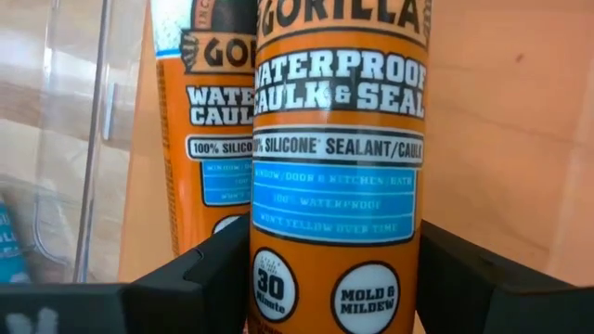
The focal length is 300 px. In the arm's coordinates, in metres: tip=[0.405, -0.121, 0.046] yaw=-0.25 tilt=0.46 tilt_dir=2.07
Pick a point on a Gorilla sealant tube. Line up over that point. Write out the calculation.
Gorilla sealant tube: pixel (336, 159)
Going straight down, the gripper lands at: (326, 215)
Gap right in the picture ~ 0.011 m
Gap up in the picture ~ 0.021 m
Picture right, in the arm's axes = (cos(yaw), sin(yaw)) = (cos(-0.25), sin(-0.25)) = (0.969, -0.247)
Picture up, in the arm's axes = (-sin(yaw), cos(yaw)) = (0.247, 0.969)
Move = gap right * picture right + gap up * picture up = 0.011 * (0.969, -0.247) + 0.021 * (0.247, 0.969) = (0.016, 0.018) m
Target = tip + move = (0.405, -0.121) + (0.016, 0.018) = (0.421, -0.103) m
Length of the move = sqrt(0.016**2 + 0.018**2) = 0.024 m
Lined up before moving (within 0.02 m)? 0.024 >= 0.02, so no
